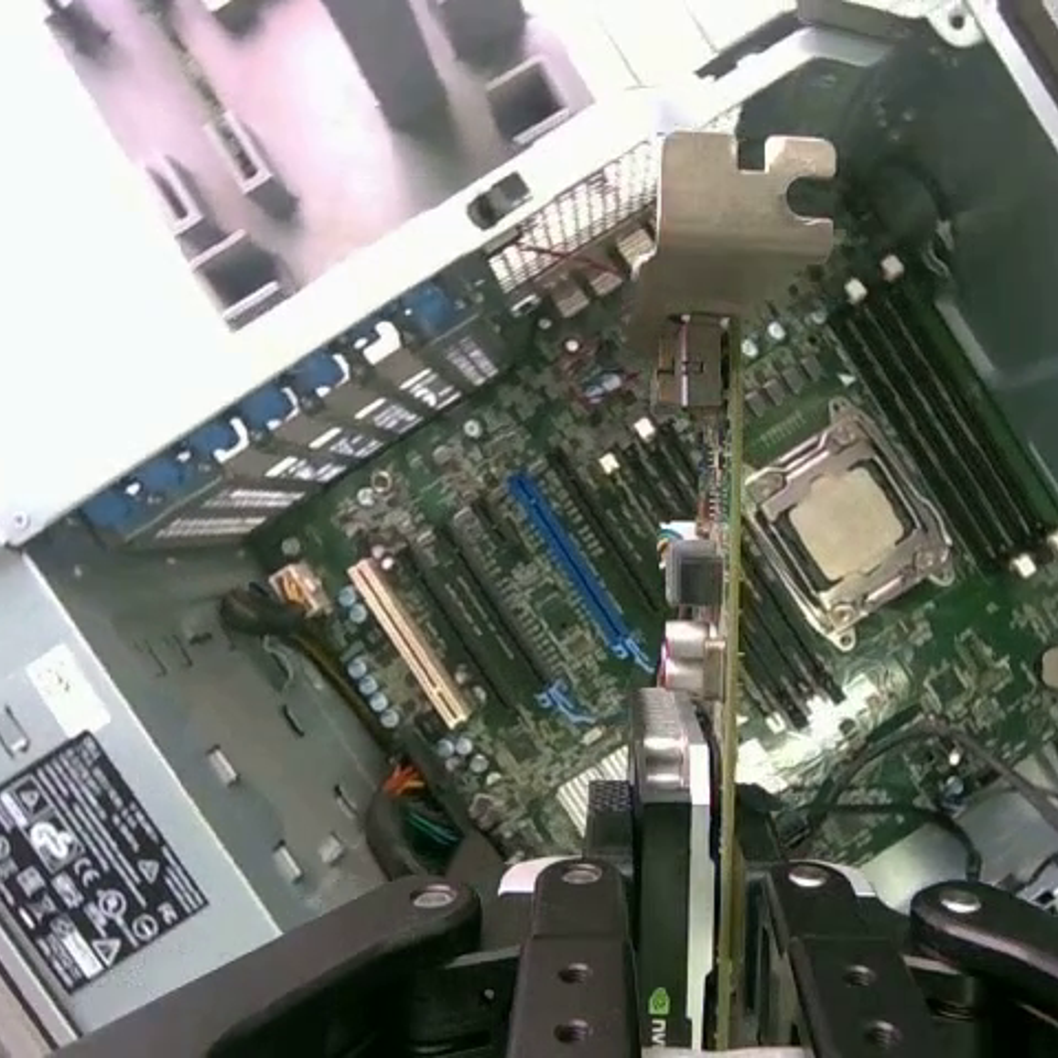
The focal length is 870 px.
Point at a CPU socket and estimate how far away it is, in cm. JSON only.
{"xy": [847, 527], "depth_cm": 39.7}
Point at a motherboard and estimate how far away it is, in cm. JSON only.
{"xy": [479, 571], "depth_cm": 39.6}
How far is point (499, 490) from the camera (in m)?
0.400
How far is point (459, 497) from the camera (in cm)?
40.0
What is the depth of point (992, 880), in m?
0.418
